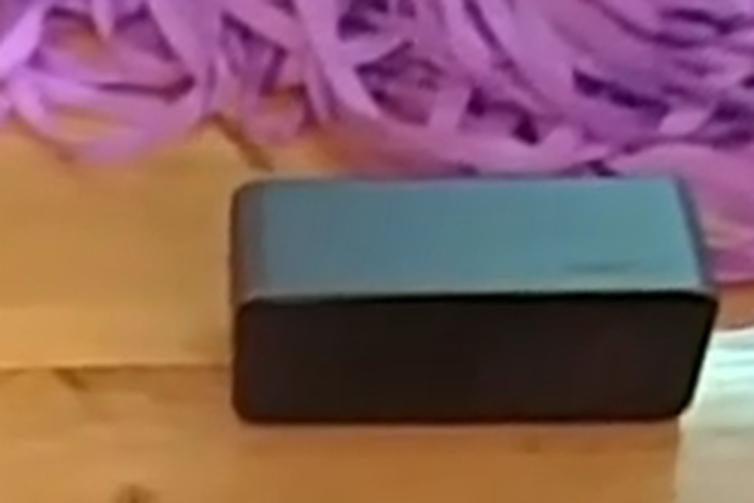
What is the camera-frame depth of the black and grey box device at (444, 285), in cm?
55.8
